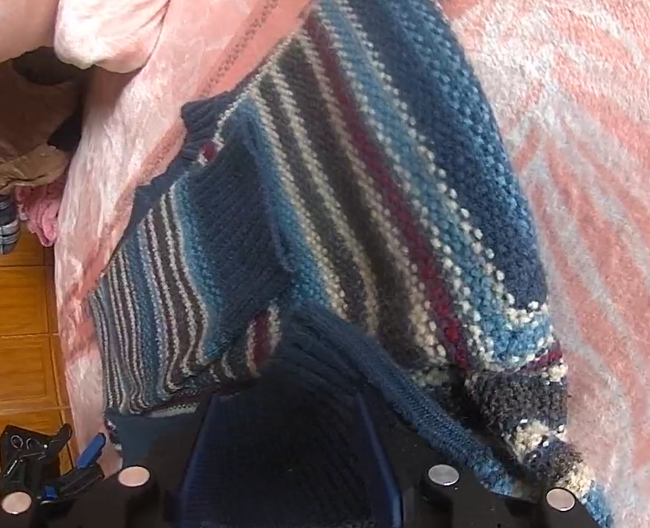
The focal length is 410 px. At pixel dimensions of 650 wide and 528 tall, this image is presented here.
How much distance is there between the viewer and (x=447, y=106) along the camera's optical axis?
11.9 centimetres

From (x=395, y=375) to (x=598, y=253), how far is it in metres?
0.077

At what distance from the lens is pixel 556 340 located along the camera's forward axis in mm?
105

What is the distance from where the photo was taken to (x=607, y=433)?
9.8 centimetres

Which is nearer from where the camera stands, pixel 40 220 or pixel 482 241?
pixel 482 241

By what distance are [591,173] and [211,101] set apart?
9.40 inches

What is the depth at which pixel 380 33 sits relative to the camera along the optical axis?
0.451 ft

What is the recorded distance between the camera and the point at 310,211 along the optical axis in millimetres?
176

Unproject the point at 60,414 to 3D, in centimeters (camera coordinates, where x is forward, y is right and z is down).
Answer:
(163.4, -133.0, 74.9)

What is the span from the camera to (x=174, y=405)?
280 mm

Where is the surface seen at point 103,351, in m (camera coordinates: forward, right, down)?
(0.434, -0.270, 0.105)

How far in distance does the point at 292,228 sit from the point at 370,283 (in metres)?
0.054

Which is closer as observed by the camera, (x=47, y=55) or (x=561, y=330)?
(x=561, y=330)

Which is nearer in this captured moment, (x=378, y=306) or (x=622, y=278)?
(x=622, y=278)

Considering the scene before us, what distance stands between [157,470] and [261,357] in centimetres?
12.4

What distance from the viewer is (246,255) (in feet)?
0.684

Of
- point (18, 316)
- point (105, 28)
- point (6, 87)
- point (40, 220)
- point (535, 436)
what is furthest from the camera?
point (18, 316)

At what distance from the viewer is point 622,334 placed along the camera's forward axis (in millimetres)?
99

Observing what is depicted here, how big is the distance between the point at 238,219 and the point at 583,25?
7.41 inches

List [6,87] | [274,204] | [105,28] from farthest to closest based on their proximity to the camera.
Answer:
1. [6,87]
2. [105,28]
3. [274,204]

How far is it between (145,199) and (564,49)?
0.359 meters

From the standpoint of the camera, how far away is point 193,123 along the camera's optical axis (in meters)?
0.279

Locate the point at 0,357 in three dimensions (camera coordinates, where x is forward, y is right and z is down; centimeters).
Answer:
(152.8, -163.0, 44.7)
